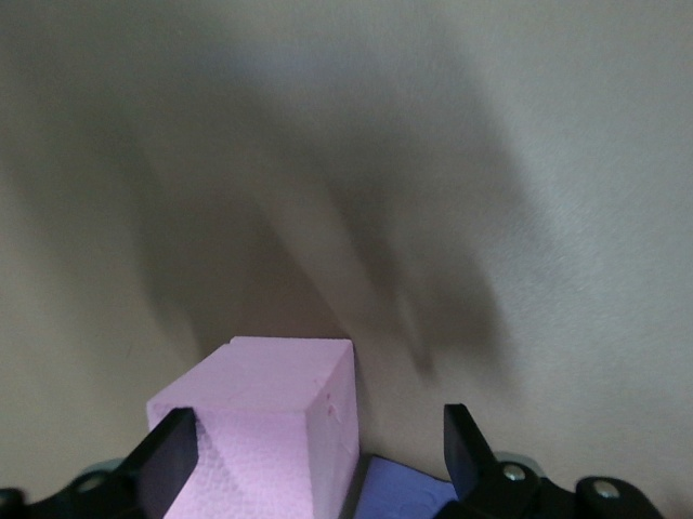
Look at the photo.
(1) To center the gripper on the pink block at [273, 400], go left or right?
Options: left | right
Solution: left
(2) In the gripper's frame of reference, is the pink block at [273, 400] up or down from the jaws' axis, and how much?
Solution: 1.6cm up.
